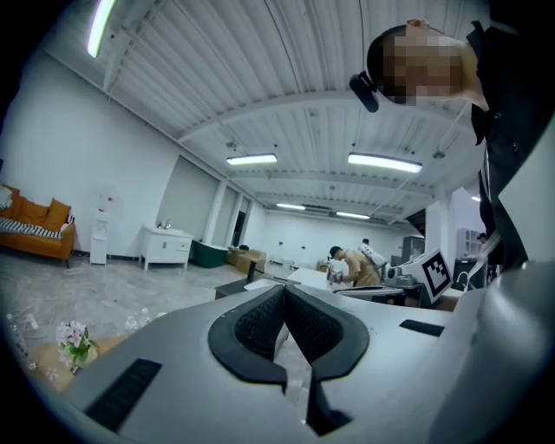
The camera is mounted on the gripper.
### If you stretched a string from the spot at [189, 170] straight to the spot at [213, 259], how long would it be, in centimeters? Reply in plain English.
The spot at [189, 170] and the spot at [213, 259] are 248 centimetres apart.

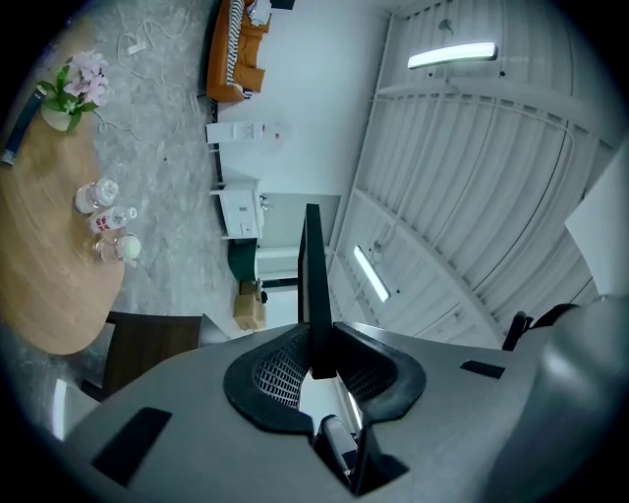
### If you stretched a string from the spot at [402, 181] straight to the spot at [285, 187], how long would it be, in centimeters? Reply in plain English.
The spot at [402, 181] and the spot at [285, 187] are 212 centimetres apart.

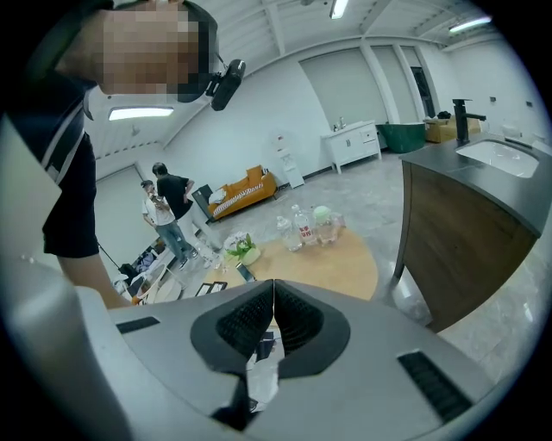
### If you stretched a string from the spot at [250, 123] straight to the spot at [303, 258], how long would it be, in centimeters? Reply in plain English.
The spot at [250, 123] and the spot at [303, 258] are 304 centimetres apart.

